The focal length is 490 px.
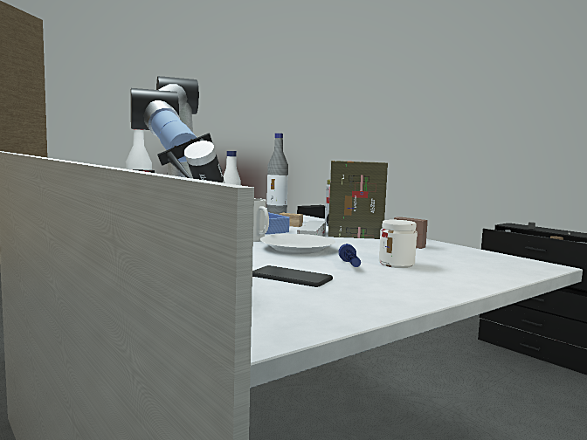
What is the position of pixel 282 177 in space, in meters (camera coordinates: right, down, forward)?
(-0.039, -0.154, 1.789)

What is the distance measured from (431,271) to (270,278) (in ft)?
1.137

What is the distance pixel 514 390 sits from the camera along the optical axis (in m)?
2.305

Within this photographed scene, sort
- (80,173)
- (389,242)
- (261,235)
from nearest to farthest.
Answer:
(80,173)
(389,242)
(261,235)

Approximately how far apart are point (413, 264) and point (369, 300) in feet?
0.944

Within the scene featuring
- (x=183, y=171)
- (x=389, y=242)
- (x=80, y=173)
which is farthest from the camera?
(x=389, y=242)

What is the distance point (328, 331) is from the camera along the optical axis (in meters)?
0.655

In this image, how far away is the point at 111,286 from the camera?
0.844 meters

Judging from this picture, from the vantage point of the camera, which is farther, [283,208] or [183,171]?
[283,208]

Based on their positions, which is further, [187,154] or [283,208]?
[283,208]

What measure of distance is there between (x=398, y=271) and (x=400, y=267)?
0.087 feet

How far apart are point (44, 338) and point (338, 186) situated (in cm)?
87.8

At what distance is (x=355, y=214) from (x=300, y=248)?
31.5 centimetres

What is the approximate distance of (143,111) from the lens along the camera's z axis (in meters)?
1.037

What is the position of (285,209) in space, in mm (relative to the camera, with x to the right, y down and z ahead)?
(-30, -40, 1816)

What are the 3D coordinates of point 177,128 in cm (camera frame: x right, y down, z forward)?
(-22.1, -17.5, 95.0)

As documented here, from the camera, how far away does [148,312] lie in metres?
0.716

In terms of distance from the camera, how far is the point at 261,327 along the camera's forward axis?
662 millimetres

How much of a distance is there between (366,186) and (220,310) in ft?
2.926

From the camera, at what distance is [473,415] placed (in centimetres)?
207.8

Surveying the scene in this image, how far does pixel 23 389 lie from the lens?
5.409 feet

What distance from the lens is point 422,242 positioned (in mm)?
1255
